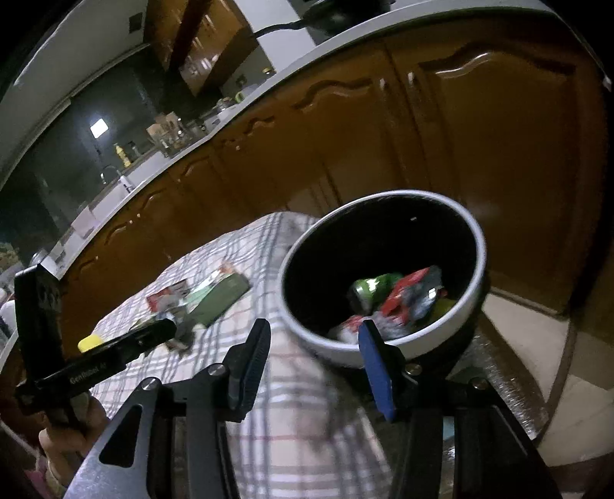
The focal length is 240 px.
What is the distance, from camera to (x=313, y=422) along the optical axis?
0.479ft

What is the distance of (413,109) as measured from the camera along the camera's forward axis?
400mm

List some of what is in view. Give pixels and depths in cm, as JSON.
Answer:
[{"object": "green can", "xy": [371, 287], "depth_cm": 30.1}]

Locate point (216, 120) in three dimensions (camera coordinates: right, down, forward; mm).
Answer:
(-790, -1183, 1583)

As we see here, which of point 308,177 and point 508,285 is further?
point 308,177

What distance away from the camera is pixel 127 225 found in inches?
46.21

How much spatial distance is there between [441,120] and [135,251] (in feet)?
5.554

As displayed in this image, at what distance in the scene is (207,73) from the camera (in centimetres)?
121.1

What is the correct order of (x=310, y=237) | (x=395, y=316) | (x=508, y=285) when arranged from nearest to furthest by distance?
(x=395, y=316)
(x=310, y=237)
(x=508, y=285)

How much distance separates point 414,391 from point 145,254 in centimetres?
168.0

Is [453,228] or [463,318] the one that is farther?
[453,228]

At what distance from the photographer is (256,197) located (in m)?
1.460

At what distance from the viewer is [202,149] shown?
132.3 centimetres

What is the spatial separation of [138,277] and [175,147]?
1.044 m

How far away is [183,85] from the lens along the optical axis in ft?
5.006

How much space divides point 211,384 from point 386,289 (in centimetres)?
26.8

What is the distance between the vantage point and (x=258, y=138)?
0.934m

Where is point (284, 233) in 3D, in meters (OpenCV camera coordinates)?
(-0.047, -0.051, 0.396)
